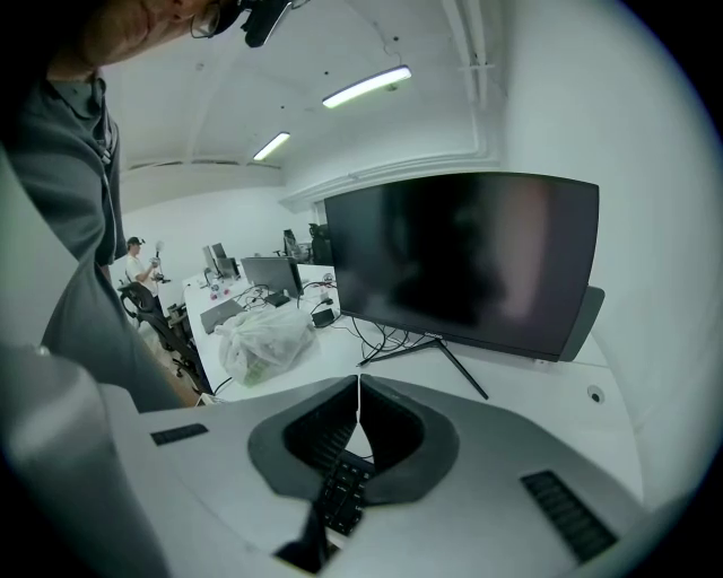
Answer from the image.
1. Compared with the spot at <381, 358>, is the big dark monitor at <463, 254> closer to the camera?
yep
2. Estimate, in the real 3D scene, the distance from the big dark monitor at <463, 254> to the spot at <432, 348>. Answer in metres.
0.321
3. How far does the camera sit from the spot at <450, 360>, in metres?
0.443
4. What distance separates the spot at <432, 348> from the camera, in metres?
0.498
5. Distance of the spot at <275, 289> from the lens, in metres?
1.076
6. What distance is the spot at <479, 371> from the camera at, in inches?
15.2
